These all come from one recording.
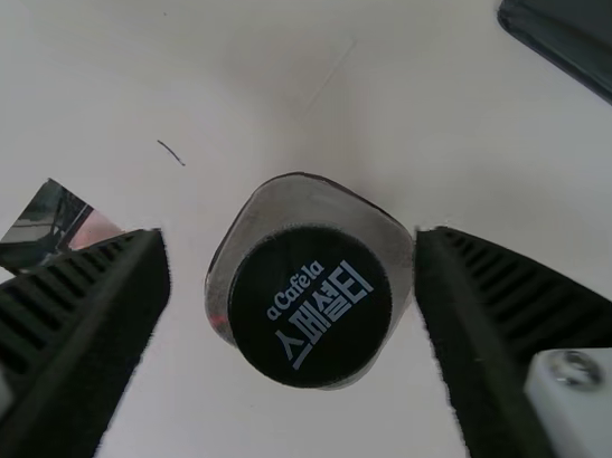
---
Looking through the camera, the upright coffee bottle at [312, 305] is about 4 inches away.
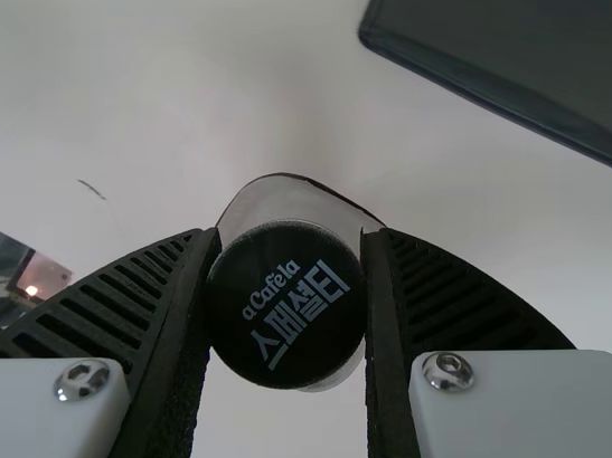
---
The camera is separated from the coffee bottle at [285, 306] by 4 inches.
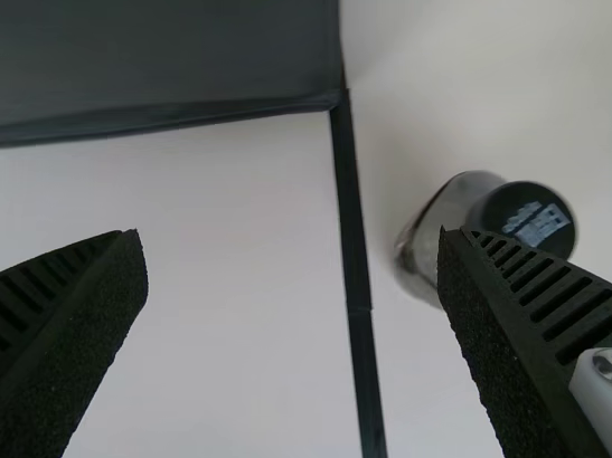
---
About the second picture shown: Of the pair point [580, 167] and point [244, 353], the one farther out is point [580, 167].
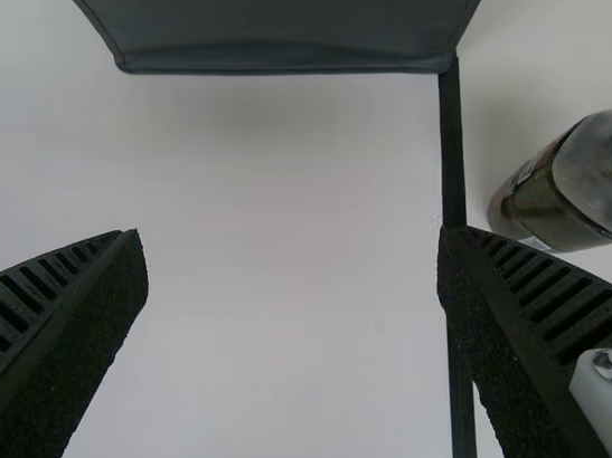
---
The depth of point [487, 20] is 15 inches.
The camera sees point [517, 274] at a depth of 4 inches.
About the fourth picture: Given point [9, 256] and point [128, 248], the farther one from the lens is point [9, 256].
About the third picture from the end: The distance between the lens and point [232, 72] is 12 inches.
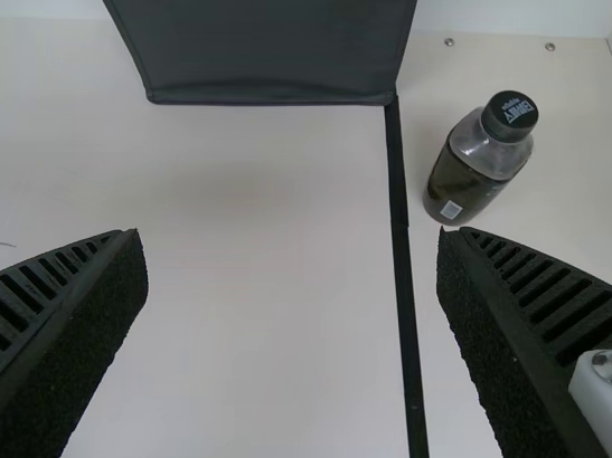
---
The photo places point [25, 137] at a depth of 20 inches.
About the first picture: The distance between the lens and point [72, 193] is 11 inches.
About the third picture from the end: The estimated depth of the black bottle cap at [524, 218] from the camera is 7 inches.
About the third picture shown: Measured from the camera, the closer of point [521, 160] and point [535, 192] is point [535, 192].
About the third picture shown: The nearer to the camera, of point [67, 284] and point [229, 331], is point [67, 284].
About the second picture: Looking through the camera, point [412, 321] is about 3 inches away.
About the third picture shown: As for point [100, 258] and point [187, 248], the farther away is point [187, 248].
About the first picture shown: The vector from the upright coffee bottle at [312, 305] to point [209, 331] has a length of 7 inches.
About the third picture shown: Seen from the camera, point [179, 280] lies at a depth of 13 inches.
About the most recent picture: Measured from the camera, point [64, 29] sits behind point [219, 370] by 6 inches.
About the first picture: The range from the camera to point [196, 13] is 11 inches.
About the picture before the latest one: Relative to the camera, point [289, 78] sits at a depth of 15 inches.
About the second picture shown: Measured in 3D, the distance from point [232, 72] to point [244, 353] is 10 inches.
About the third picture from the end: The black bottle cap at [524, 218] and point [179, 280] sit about 10 inches from each other.
